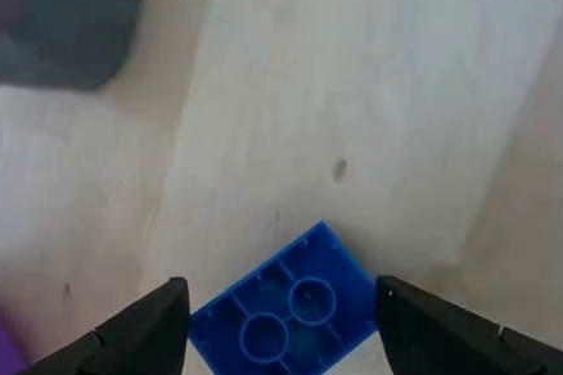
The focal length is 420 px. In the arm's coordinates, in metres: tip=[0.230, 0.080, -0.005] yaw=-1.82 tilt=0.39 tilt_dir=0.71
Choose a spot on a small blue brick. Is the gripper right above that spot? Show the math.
Small blue brick: at (285, 322)
Going straight down, the gripper lands at: (281, 289)
Error right in the picture ≈ 0.003 m
Error up in the picture ≈ -0.007 m
Picture right, in the arm's axes = (cos(yaw), sin(yaw)) = (cos(-1.82), sin(-1.82)) = (-0.247, -0.969)
Picture up, in the arm's axes = (-sin(yaw), cos(yaw)) = (0.969, -0.247)
Move = error right · picture right + error up · picture up = 0.003 · (-0.247, -0.969) + (-0.007) · (0.969, -0.247) = (-0.008, -0.001) m
Goal = tip + move = (0.230, 0.080) + (-0.008, -0.001) = (0.222, 0.079) m
Distance to move = √((-0.008)² + (-0.001)²) = 0.008 m
Lined up (within 0.02 m)? 0.008 < 0.02, so yes
